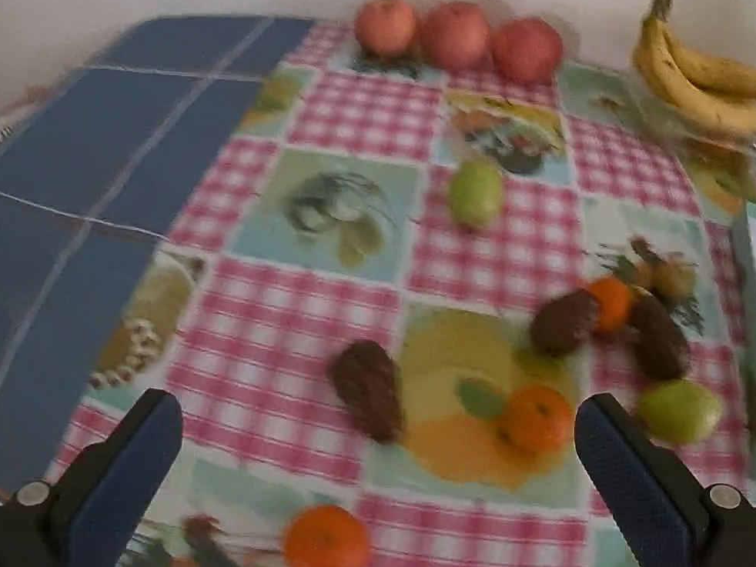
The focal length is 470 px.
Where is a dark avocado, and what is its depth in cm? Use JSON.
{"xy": [369, 391], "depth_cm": 22.3}
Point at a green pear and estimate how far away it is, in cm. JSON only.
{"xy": [679, 410], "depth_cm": 20.8}
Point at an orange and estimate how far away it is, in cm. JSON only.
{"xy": [326, 545], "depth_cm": 17.0}
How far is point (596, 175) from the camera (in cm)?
36.0
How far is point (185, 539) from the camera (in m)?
0.188
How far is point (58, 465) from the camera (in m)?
0.202
